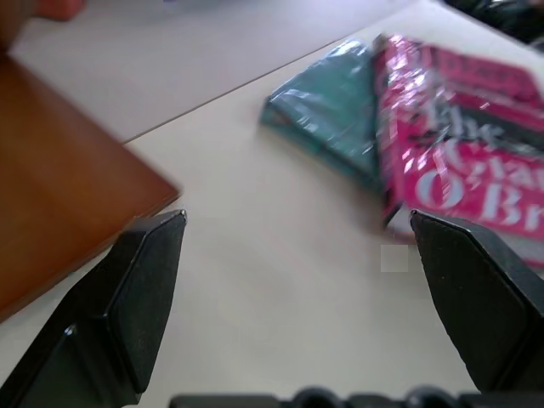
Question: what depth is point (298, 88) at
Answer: 0.299 metres

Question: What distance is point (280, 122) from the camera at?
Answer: 0.282 metres

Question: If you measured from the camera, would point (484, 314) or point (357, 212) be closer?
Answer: point (484, 314)

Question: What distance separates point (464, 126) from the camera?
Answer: 0.274 metres

